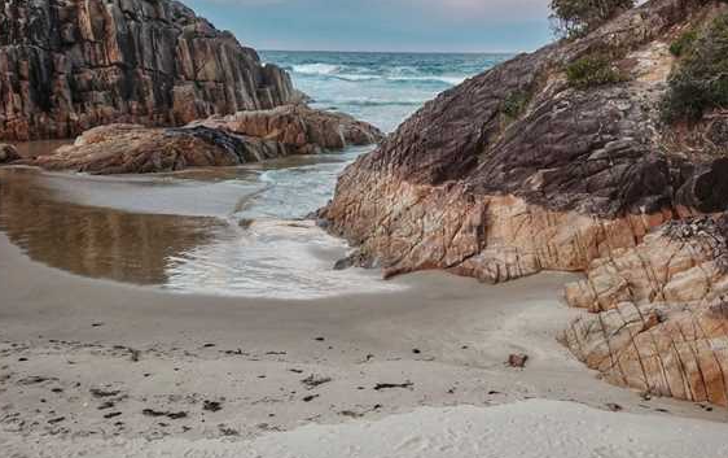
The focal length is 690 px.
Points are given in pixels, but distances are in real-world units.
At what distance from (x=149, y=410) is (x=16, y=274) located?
7.90 m

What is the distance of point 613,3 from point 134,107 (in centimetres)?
3280

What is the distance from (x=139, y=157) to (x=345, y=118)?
1496 cm

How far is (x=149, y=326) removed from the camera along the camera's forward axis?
10.9m

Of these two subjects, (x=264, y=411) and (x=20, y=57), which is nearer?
(x=264, y=411)

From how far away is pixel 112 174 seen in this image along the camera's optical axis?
2891 cm

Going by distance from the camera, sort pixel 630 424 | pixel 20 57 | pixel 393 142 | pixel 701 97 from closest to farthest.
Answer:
pixel 630 424, pixel 701 97, pixel 393 142, pixel 20 57

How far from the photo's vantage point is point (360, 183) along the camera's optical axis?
59.0 feet

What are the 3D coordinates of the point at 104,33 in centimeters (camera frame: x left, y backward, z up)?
(1670, -4551, 1269)

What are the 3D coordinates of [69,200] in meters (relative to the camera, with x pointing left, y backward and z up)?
(9.37, -22.81, 0.94)

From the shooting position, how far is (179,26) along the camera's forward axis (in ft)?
165

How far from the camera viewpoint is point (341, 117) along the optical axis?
138 feet

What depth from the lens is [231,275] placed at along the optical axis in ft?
46.2

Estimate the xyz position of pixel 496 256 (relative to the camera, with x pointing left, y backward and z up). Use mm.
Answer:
(-2472, -12580, -502)

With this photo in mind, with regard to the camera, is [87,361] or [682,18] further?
[682,18]

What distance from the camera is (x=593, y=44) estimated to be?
16519mm

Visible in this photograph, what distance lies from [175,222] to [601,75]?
11.9 m

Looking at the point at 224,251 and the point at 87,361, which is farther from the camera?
the point at 224,251

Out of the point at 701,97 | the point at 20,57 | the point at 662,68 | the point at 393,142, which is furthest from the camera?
the point at 20,57

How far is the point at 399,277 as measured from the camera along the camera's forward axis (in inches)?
519

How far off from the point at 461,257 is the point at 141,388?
21.9 feet

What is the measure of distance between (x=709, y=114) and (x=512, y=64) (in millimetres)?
6204

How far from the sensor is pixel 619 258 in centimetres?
1035
